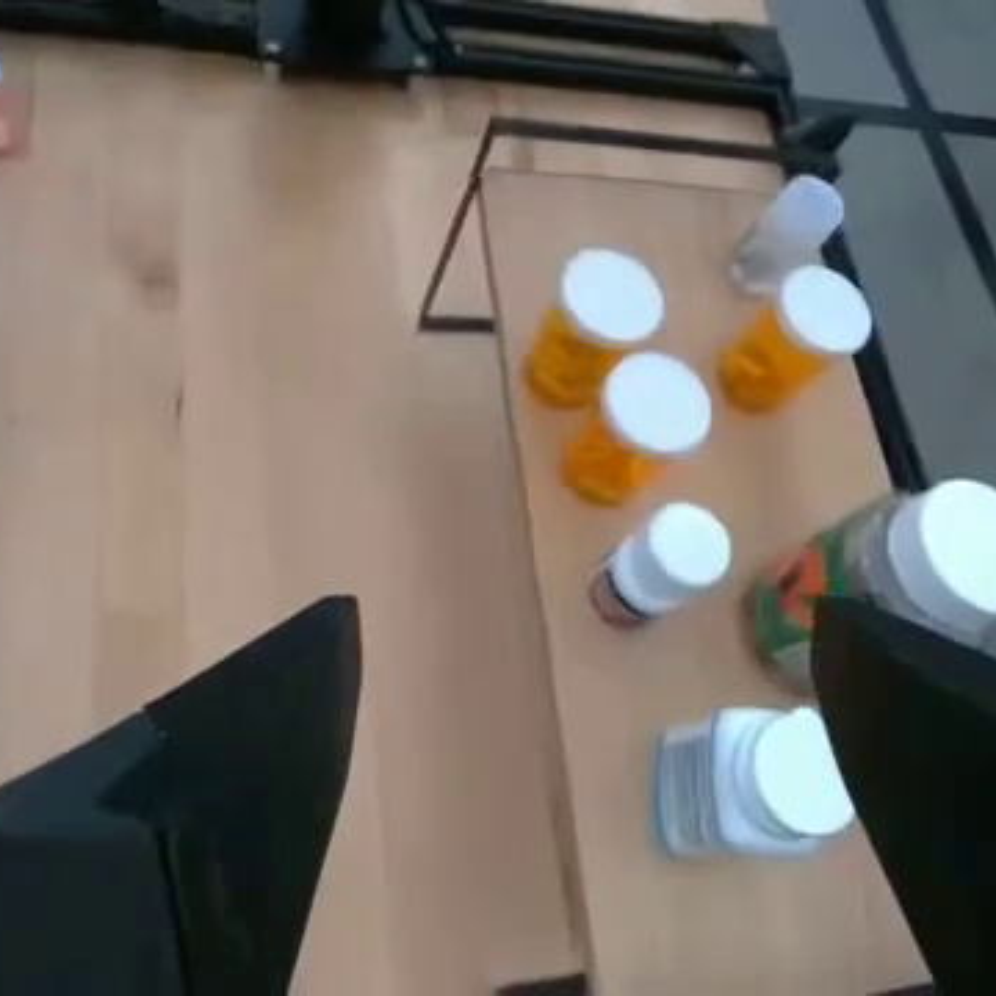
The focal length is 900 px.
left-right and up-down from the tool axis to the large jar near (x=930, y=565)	14.0 centimetres right / 7.5 centimetres down
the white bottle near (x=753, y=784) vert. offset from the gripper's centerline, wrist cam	14.1 centimetres down
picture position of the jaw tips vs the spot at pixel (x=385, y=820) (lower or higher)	higher
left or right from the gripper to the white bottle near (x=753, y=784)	right
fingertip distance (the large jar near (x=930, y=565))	24.5 centimetres
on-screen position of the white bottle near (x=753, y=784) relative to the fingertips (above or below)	below
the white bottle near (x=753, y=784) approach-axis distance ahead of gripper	15.5 centimetres
